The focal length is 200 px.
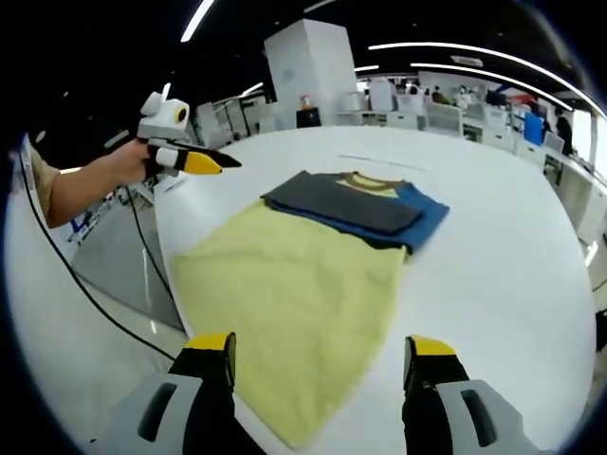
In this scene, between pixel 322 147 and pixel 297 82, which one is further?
pixel 297 82

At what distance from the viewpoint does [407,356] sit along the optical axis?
8.5cm

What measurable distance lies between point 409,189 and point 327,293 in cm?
26.5

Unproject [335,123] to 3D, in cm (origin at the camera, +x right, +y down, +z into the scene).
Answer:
(32.8, -178.9, 263.2)

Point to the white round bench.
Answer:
[493, 275]

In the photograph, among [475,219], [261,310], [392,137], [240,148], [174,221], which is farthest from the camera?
[240,148]

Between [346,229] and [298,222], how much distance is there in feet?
0.284

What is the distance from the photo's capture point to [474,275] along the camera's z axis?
0.582 feet

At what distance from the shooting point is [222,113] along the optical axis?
4452mm

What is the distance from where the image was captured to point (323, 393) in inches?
5.01

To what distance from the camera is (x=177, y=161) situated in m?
0.197

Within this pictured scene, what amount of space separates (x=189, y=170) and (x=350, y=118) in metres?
3.175

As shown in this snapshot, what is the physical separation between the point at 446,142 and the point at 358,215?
2.281 ft

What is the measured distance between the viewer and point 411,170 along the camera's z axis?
1.412ft

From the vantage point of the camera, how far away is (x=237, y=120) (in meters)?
4.696

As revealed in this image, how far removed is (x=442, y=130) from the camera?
1589 millimetres

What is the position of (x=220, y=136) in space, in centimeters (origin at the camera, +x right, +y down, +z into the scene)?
(-265.7, -305.5, 472.2)

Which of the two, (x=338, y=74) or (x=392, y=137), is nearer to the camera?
(x=392, y=137)
